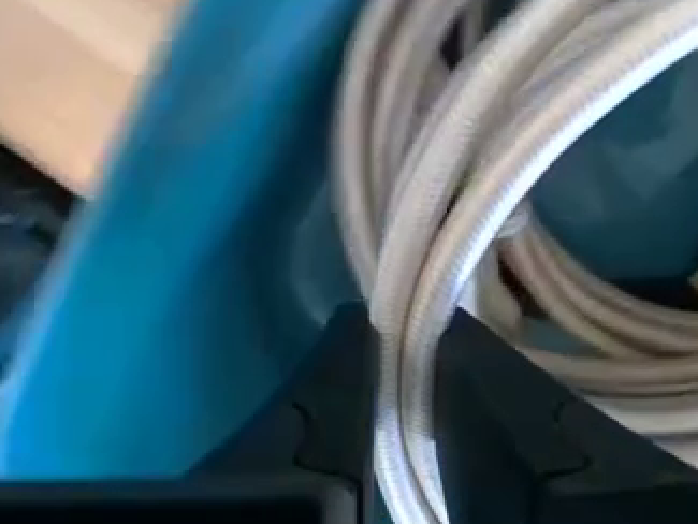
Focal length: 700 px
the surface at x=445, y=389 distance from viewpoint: 9 cm
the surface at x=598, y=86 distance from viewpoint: 10 cm
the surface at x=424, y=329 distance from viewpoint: 11 cm
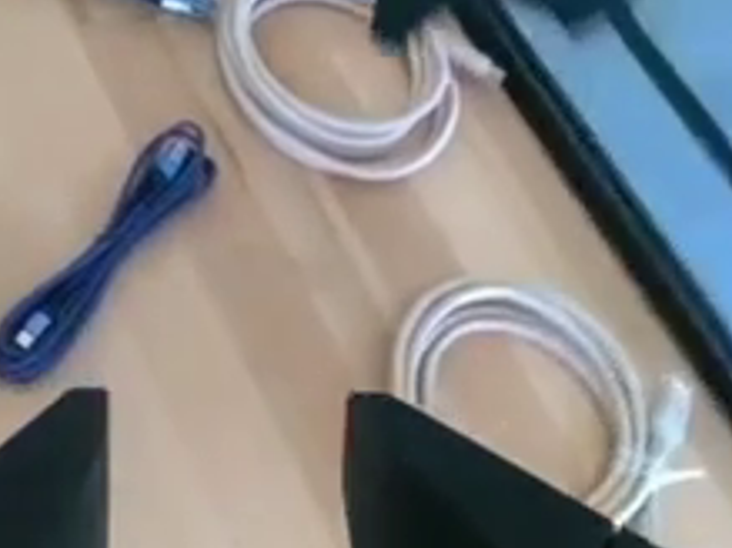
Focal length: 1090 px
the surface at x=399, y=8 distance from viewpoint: 40 cm
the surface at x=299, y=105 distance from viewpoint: 59 cm
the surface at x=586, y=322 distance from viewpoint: 61 cm
